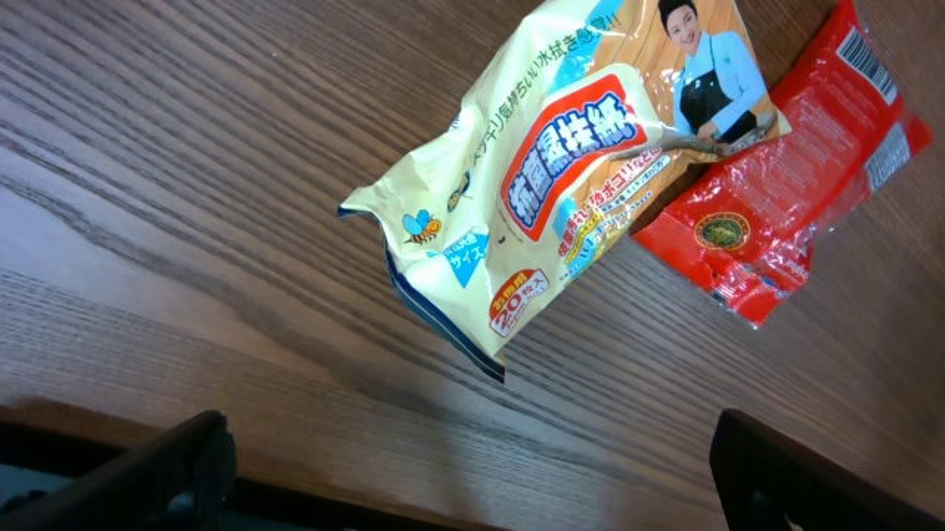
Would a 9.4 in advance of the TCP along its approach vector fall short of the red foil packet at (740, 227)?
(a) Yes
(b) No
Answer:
(b)
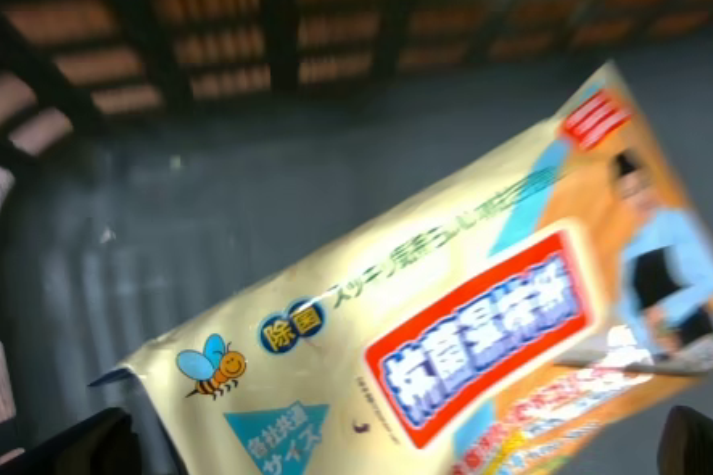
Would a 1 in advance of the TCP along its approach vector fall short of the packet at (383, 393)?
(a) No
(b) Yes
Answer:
(b)
